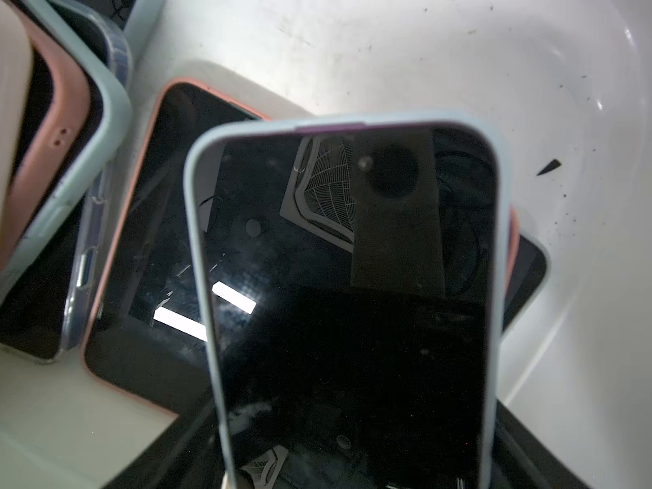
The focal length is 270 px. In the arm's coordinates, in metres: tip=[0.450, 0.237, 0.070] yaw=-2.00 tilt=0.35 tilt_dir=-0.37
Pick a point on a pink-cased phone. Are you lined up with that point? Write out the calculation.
Pink-cased phone: pixel (63, 121)
Going straight down, the gripper lands at: (341, 334)
Error right in the image ≈ -0.096 m
Error up in the image ≈ 0.087 m
Image right, in the arm's axes = (cos(yaw), sin(yaw)) = (cos(-2.00), sin(-2.00)) = (-0.416, -0.909)
Image up, in the arm's axes = (-sin(yaw), cos(yaw)) = (0.909, -0.416)
Move = error right × image right + error up × image up = -0.096 × (-0.416, -0.909) + 0.087 × (0.909, -0.416) = (0.119, 0.051) m
New position = tip + move = (0.450, 0.237) + (0.119, 0.051) = (0.569, 0.288) m
Length of the move = √(0.119² + 0.051²) = 0.129 m
Lined up (within 0.02 m)? 0.129 ≥ 0.02, so no
